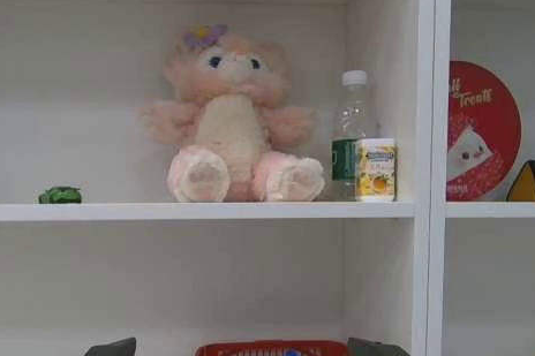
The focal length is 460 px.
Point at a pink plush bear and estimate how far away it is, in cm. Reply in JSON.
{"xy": [230, 126], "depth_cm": 62.2}
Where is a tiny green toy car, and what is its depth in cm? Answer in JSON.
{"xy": [58, 195], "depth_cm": 58.4}
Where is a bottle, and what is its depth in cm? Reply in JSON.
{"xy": [354, 121], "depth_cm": 61.5}
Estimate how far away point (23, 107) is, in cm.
72.0
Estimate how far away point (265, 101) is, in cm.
65.5
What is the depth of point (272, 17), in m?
0.734
